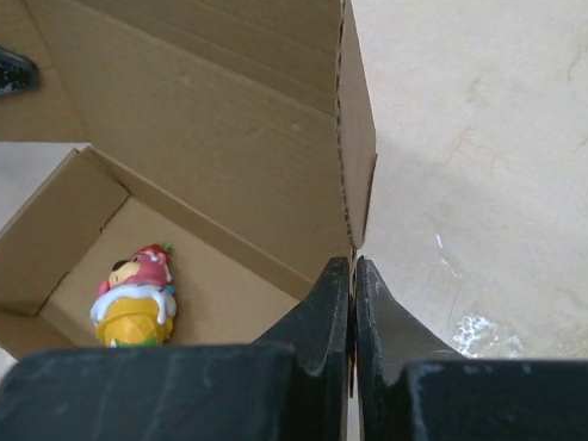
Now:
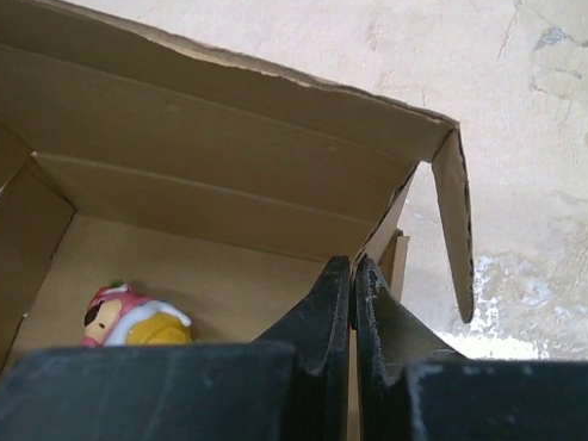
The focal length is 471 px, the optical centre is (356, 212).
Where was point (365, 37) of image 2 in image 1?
[466, 89]
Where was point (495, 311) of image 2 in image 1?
hidden
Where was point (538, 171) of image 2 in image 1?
[562, 266]
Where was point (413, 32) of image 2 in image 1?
[509, 100]
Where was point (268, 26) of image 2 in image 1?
[389, 47]
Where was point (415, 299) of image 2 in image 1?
hidden
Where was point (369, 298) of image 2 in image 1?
on the gripper
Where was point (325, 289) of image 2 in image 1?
on the gripper
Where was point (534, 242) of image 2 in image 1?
[530, 324]
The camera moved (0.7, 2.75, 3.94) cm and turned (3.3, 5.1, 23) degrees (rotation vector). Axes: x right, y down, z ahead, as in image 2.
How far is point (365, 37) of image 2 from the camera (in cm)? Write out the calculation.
Same point in image 1: (466, 89)
Lens distortion: small
Corrected for the turn = (466, 89) rotated by (-3.3, -5.1, -23) degrees = (373, 94)
Shift in y = 94 - 37 = 57 px
Pixels from centre = 94 - 212 = -118 px
Depth = (focal length * move down - pixels from centre * move ahead) / shift = (471 * 2.75 - (-118) * 3.94) / 57 = (1295.25 - (-464.92)) / 57 = 1760.17 / 57 = 30.9 cm
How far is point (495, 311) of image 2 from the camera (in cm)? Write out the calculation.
Same point in image 1: hidden, so can't triangulate
Depth by eye: about 24.6 cm
